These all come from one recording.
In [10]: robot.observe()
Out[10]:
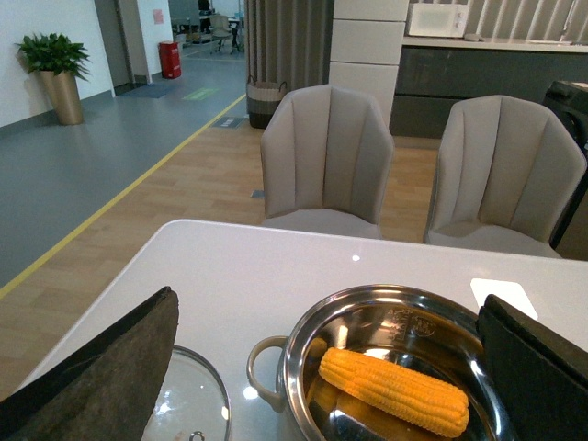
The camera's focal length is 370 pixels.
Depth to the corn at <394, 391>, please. 39.0 centimetres
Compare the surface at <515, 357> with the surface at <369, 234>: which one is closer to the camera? The surface at <515, 357>
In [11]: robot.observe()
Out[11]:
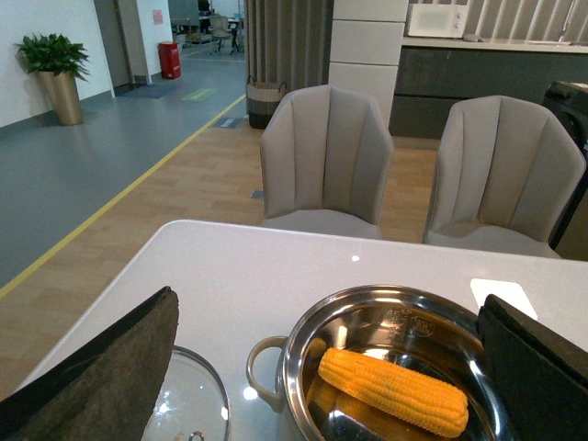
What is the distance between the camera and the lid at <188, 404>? 45.7 centimetres
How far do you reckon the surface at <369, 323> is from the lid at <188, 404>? 24.7 centimetres
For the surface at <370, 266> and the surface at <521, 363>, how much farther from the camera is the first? 63.4 centimetres
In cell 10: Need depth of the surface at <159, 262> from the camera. 71.4 centimetres
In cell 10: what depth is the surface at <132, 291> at 64.1 centimetres
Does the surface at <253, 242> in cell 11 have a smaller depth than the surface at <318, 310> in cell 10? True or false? False
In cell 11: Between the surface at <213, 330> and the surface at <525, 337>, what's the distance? 53.6 centimetres
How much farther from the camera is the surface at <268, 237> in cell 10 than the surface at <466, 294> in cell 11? 14.3 centimetres
